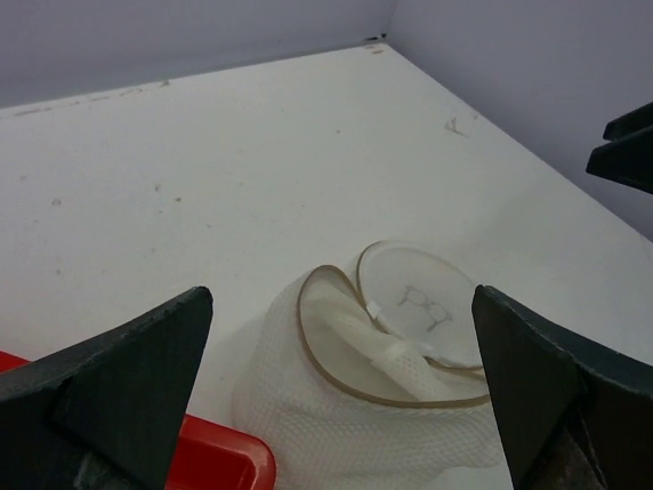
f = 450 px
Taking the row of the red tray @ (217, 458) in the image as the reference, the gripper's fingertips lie above it.
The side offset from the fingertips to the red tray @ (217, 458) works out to 8 centimeters left.
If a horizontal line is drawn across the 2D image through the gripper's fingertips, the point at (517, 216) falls above it.
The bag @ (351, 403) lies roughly 10 centimeters from the fingertips.
